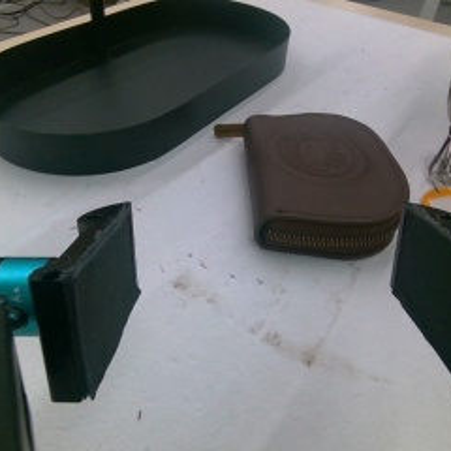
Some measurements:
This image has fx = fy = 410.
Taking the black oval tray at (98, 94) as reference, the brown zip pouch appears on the right side in the photo.
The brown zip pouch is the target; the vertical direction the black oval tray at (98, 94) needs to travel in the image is down.
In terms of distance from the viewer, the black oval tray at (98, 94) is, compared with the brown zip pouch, farther.
